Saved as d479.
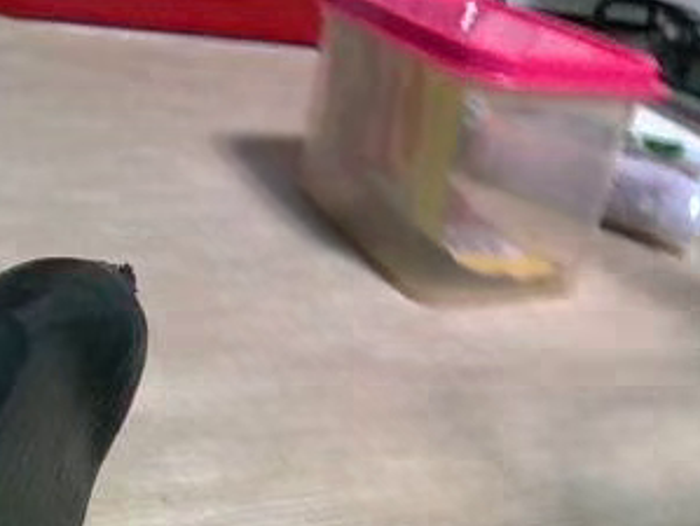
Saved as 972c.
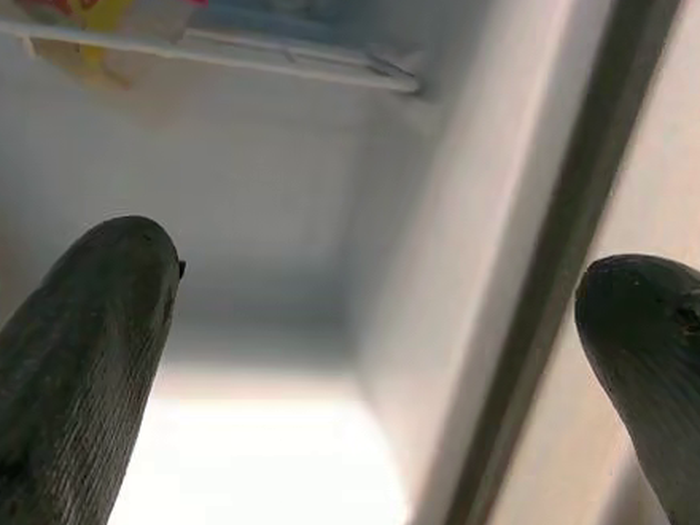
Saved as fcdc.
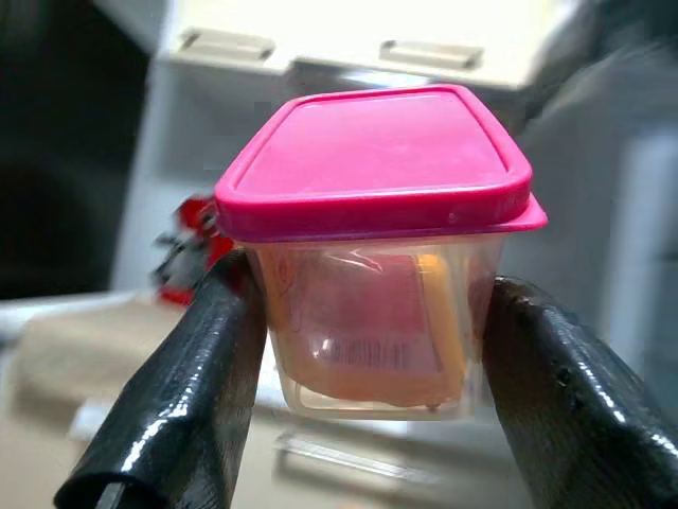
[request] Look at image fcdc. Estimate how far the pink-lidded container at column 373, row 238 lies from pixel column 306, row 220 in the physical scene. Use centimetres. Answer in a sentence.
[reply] distance from pixel column 306, row 220 to the pink-lidded container at column 373, row 238 is roughly 1.2cm
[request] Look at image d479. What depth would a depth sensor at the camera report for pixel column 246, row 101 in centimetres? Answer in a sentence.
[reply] Pixel column 246, row 101 lies at roughly 37.2cm from the camera.
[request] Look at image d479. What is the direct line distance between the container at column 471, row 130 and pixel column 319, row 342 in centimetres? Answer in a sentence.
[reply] The vector from the container at column 471, row 130 to pixel column 319, row 342 has a length of 6.2cm.
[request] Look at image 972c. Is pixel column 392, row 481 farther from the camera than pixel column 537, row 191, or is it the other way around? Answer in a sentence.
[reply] Of pixel column 392, row 481 and pixel column 537, row 191, the camera is farther from pixel column 392, row 481.
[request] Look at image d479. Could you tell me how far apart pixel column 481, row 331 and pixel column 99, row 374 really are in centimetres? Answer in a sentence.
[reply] Measured point to point, pixel column 481, row 331 and pixel column 99, row 374 are 14.7cm apart.
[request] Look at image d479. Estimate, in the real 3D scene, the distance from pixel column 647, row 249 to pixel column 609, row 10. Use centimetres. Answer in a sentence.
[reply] Going straight from pixel column 647, row 249 to pixel column 609, row 10 covers 42.3cm.
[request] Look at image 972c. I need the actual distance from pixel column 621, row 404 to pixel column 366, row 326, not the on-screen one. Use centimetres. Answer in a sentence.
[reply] The segment joining pixel column 621, row 404 and pixel column 366, row 326 has a length of 29.9cm.
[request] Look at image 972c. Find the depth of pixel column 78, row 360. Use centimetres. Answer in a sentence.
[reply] The scene depth at pixel column 78, row 360 is 6.4cm.
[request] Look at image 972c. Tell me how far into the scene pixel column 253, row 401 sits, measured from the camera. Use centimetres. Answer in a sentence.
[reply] Pixel column 253, row 401 lies at roughly 37.1cm from the camera.
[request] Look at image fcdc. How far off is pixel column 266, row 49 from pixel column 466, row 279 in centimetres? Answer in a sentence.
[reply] Between pixel column 466, row 279 and pixel column 266, row 49, the distance is 96.3cm.
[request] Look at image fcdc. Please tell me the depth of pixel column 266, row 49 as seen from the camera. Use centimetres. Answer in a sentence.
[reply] The estimated depth of pixel column 266, row 49 from the camera is 92.0cm.
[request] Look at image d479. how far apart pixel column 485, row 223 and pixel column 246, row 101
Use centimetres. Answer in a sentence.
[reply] Pixel column 485, row 223 and pixel column 246, row 101 are 16.3cm apart.
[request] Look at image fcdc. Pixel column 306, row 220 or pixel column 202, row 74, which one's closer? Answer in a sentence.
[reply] Looking at pixel column 202, row 74 and pixel column 306, row 220, the camera sits closer to pixel column 306, row 220.
